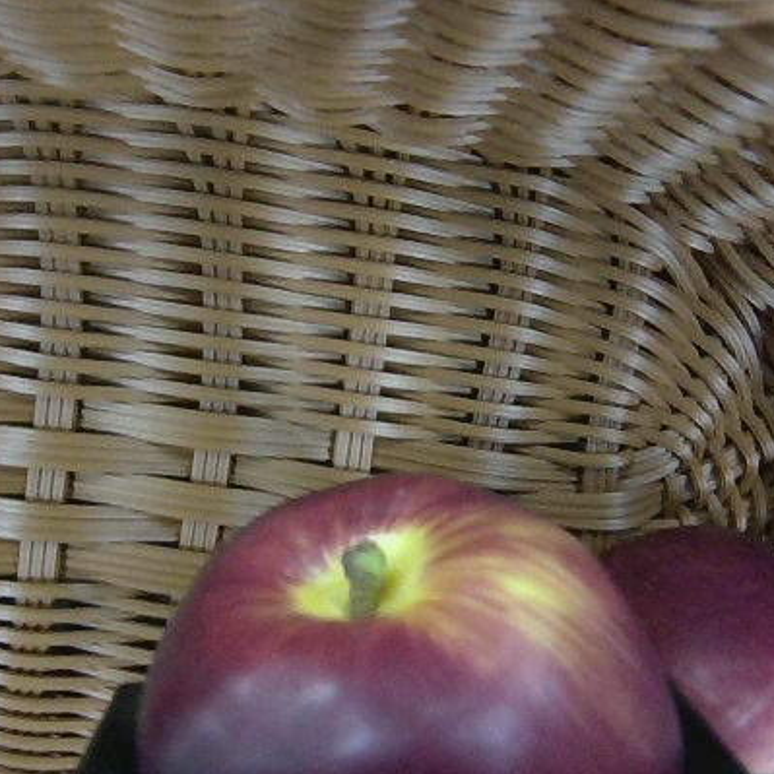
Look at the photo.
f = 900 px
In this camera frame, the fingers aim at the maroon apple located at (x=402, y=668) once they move up.
